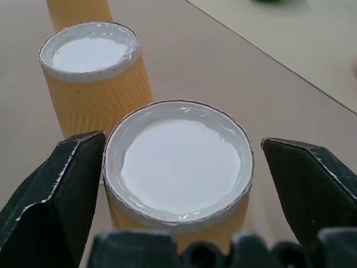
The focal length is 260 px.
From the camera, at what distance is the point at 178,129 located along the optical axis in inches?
4.12

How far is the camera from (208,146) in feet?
0.326

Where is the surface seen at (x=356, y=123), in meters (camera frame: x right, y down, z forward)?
(0.152, -0.009, 0.227)

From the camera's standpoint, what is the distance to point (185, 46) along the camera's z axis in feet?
1.008

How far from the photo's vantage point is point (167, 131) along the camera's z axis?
0.104 meters

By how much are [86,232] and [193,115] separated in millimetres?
59

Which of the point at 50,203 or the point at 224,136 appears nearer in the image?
the point at 50,203

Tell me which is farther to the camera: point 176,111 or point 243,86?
point 243,86

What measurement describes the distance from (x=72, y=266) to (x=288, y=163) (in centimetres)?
7.3

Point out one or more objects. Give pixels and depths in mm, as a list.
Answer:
- paper cups [179, 168]: 92 mm

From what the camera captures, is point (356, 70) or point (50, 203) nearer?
point (50, 203)

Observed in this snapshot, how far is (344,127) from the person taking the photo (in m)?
0.224

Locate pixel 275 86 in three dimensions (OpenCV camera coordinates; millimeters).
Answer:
(96, -47, 260)

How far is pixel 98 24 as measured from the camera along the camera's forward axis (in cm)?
15.1

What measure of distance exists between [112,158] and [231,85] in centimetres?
19.5

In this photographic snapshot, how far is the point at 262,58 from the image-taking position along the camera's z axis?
29.2cm

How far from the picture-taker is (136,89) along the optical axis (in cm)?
14.1
